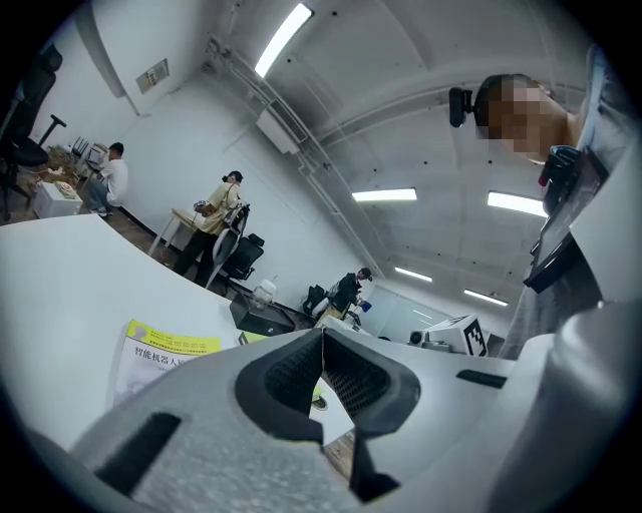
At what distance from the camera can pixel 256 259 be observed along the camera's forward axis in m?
2.863

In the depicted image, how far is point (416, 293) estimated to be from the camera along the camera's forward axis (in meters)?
4.819

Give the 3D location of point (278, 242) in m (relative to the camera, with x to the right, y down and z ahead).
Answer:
(-0.987, -0.277, 3.426)

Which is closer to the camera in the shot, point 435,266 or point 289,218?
point 289,218

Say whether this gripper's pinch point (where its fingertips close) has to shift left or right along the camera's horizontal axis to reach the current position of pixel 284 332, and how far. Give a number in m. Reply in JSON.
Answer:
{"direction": "left", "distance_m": 0.157}

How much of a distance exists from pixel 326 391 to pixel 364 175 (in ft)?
12.328

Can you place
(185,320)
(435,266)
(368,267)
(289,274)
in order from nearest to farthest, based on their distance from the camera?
(185,320), (289,274), (435,266), (368,267)

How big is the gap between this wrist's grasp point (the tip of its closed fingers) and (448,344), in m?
0.171

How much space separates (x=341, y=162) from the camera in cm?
320.2

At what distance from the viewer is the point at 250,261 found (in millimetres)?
2795

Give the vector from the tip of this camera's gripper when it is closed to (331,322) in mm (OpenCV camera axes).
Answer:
(138, 890, 1903)

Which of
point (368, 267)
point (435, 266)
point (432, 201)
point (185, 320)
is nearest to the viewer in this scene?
point (185, 320)

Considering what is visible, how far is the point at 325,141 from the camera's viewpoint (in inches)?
110.83

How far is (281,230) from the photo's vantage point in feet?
11.178

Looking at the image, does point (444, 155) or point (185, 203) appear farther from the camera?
point (185, 203)

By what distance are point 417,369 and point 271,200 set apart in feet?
11.476

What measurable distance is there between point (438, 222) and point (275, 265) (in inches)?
157.37

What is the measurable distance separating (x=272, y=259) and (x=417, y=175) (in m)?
3.502

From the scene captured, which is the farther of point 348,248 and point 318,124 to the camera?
point 348,248

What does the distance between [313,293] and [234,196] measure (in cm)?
287.2

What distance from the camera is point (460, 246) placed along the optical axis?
307.3cm

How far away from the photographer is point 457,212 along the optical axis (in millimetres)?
2426

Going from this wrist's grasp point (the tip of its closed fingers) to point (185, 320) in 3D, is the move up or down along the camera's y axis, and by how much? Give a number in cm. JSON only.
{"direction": "down", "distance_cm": 11.3}

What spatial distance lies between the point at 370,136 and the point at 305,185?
1876 mm

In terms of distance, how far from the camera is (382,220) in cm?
435.9

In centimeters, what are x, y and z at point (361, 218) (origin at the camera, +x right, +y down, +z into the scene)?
(124.6, -110.9, 450.7)

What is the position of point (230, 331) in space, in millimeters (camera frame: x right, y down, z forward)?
(-277, 234, 394)
